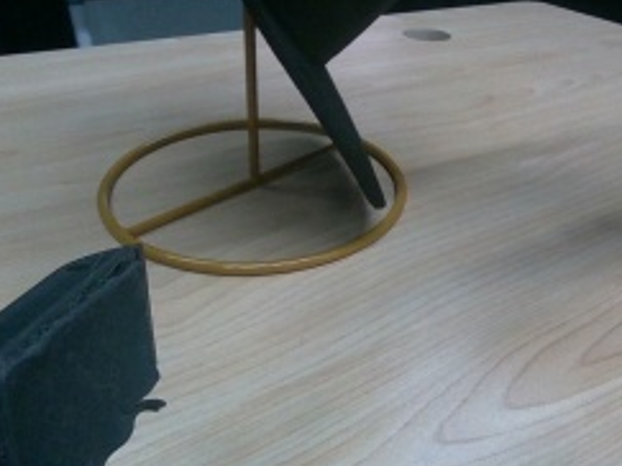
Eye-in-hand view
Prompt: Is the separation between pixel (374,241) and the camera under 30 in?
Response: Yes

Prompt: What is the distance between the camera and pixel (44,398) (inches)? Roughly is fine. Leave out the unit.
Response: 3

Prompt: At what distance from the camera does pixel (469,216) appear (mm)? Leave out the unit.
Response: 282

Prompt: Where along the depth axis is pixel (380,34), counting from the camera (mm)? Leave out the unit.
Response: 572

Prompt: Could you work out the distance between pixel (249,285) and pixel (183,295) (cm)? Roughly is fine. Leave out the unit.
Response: 3

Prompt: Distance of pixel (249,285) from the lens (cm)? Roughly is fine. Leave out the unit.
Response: 24

